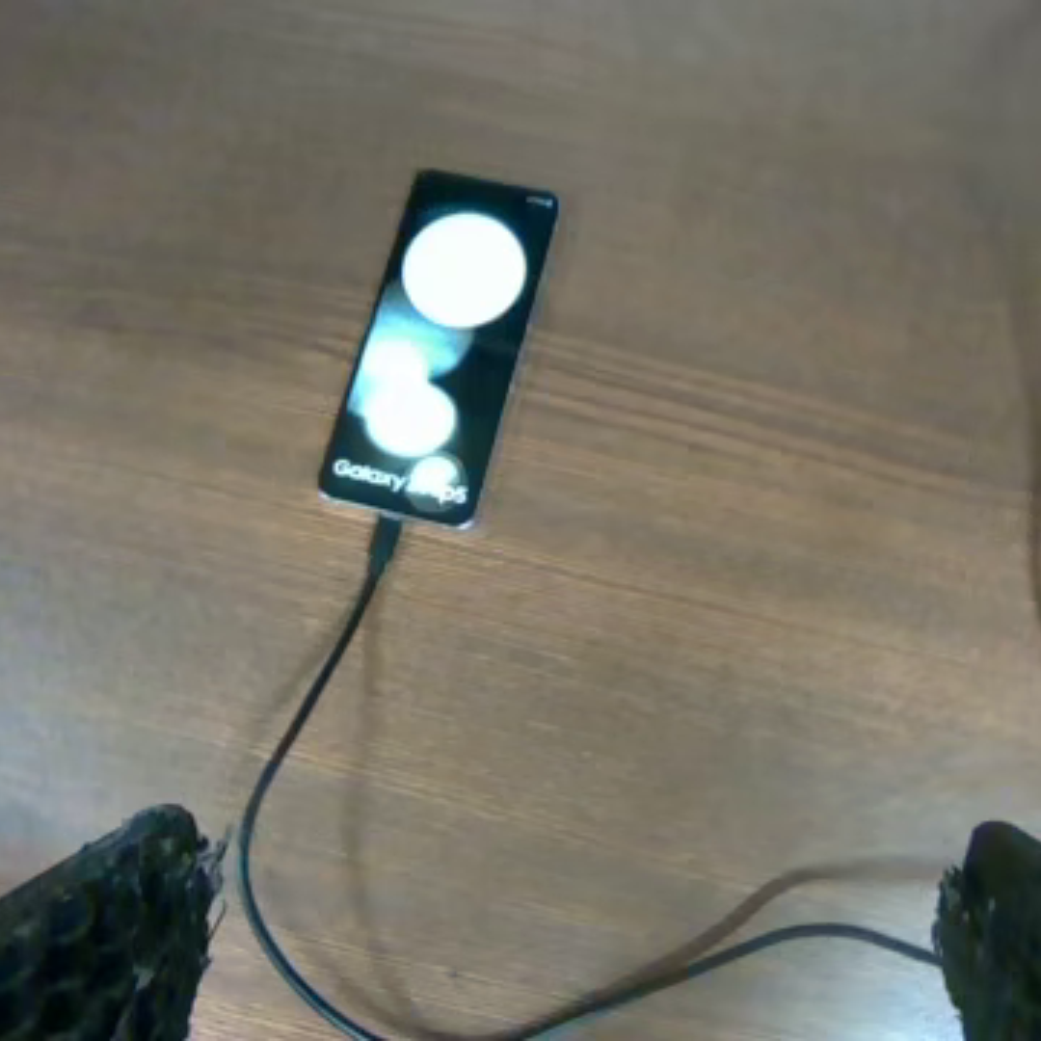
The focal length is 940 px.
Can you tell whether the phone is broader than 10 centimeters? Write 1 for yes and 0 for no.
0

